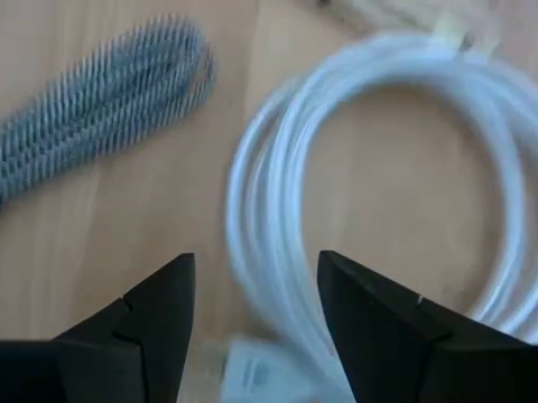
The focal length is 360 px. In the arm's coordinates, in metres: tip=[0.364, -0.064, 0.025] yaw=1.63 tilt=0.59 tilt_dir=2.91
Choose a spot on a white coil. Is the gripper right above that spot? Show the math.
White coil: pixel (513, 115)
Going straight down, the gripper lands at: (240, 266)
Offset right in the picture ≈ 0.123 m
Offset up in the picture ≈ 0.066 m
Picture right, in the arm's axes = (cos(yaw), sin(yaw)) = (cos(1.63), sin(1.63)) = (-0.059, 0.998)
Picture up, in the arm's axes = (-sin(yaw), cos(yaw)) = (-0.998, -0.059)
Move = offset right * picture right + offset up * picture up = 0.123 * (-0.059, 0.998) + 0.066 * (-0.998, -0.059) = (-0.073, 0.119) m
Goal = tip + move = (0.364, -0.064) + (-0.073, 0.119) = (0.291, 0.055) m
Length of the move = sqrt((-0.073)^2 + 0.119^2) = 0.140 m
Lined up (within 0.02 m)? 0.140 >= 0.02, so no
